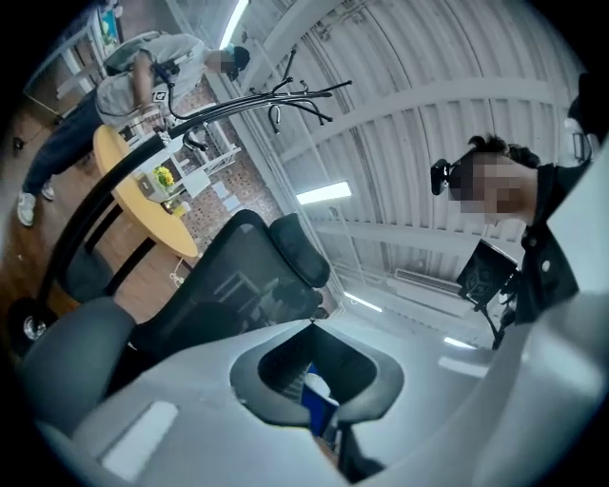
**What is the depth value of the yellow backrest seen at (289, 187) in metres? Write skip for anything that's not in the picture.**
skip

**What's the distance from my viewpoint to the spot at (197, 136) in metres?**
The depth is 1.75 meters.

